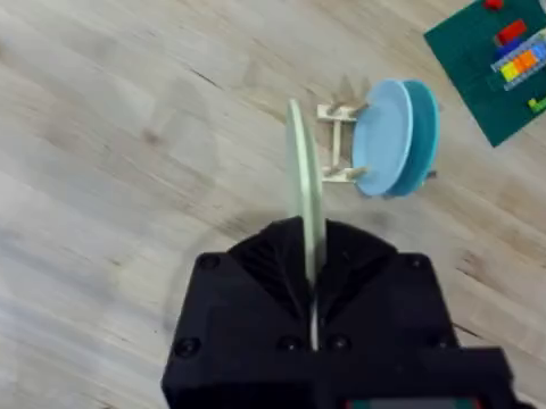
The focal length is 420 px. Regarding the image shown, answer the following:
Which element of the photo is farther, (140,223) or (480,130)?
(480,130)

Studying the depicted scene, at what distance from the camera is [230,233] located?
1.455ft

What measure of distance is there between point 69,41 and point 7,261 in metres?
0.224

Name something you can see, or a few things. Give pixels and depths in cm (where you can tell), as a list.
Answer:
- small wooden dish rack [340,143]: 45.5 cm
- plate [306,193]

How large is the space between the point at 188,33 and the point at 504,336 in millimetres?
497

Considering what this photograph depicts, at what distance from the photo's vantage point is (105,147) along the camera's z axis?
434mm

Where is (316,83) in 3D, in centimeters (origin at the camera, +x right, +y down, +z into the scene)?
(4.9, -13.5, 45.9)

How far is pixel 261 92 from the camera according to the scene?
0.452m

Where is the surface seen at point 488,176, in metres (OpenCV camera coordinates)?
(0.258, -0.033, 0.478)

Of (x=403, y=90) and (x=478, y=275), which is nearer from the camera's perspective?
(x=403, y=90)

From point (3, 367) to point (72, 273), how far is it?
0.104m

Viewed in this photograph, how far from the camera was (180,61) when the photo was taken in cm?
44.4

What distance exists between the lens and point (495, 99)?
0.478 m

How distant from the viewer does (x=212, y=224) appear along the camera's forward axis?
0.442 metres

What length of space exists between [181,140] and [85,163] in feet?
0.311

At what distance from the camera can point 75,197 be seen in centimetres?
42.9

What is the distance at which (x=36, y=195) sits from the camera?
425mm

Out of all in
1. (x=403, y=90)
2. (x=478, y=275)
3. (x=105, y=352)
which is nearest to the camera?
(x=403, y=90)
